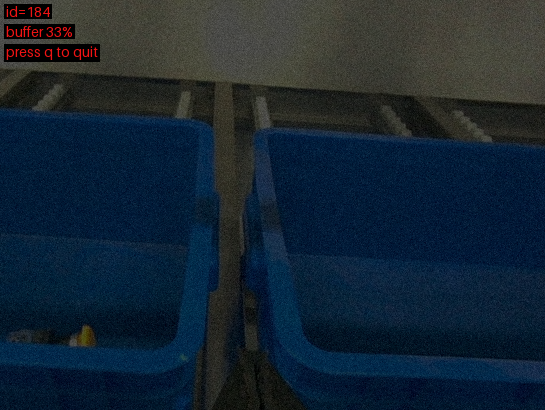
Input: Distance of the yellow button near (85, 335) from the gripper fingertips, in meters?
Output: about 0.34 meters
